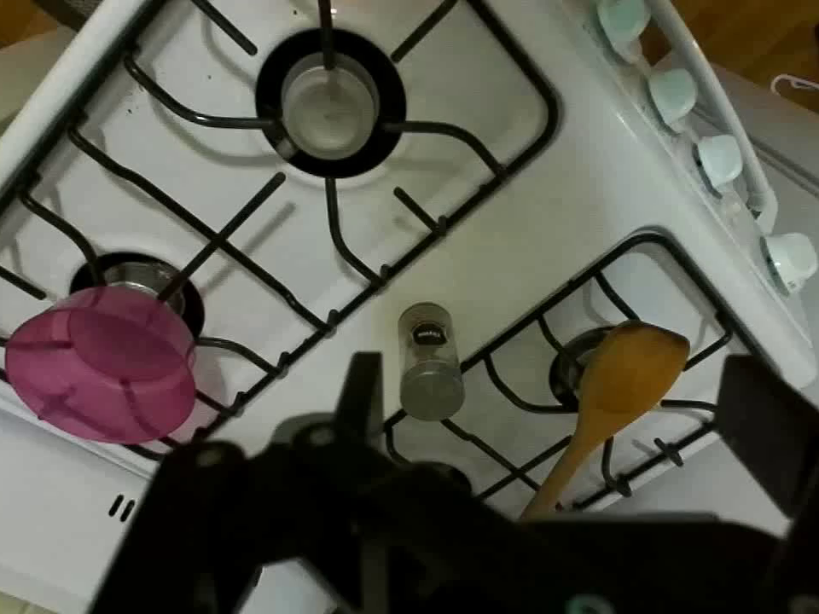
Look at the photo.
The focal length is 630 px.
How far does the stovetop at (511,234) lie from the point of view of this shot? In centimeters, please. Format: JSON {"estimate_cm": 45.7}
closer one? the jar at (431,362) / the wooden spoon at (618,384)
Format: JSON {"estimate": "jar"}
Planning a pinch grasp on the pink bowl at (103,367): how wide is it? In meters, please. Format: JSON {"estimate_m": 0.120}
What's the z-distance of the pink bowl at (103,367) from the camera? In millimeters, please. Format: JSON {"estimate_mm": 433}
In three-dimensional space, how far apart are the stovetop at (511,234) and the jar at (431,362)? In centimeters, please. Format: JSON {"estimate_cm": 11.4}
